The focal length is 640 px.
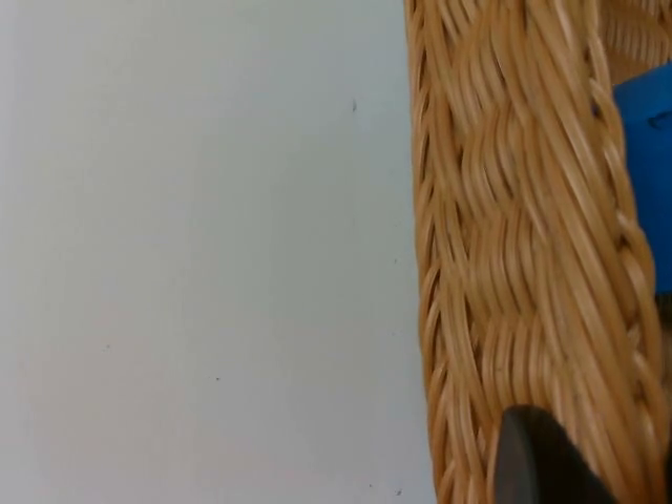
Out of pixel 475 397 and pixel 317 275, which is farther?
pixel 317 275

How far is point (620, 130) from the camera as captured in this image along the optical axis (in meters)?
0.113

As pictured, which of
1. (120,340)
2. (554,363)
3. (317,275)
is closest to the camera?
(554,363)

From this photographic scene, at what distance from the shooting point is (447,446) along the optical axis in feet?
0.478

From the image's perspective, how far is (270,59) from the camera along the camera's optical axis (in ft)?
1.037

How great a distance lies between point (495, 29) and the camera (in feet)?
0.438

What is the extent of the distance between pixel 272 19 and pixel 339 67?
4.1cm

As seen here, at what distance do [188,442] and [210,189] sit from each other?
10.7 centimetres

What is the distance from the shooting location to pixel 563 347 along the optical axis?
0.109 m

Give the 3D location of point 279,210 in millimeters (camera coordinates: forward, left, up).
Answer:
(297, 28, 25)

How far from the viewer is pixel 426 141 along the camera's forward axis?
0.158m

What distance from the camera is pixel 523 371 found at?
116mm

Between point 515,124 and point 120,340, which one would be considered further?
point 120,340

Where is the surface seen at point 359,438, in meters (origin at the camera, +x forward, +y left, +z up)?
(0.287, -0.009, -0.078)

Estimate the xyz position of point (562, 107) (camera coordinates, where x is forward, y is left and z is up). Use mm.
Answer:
(115, -39, 28)

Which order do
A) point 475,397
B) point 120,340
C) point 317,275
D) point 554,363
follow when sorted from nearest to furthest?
point 554,363, point 475,397, point 120,340, point 317,275

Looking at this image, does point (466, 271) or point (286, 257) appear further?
point (286, 257)

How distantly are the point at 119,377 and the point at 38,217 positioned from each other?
68mm

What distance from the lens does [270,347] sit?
27.7 cm

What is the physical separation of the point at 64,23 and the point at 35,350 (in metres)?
0.136

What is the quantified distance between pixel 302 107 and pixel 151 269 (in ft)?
0.372

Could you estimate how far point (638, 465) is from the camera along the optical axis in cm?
11.0
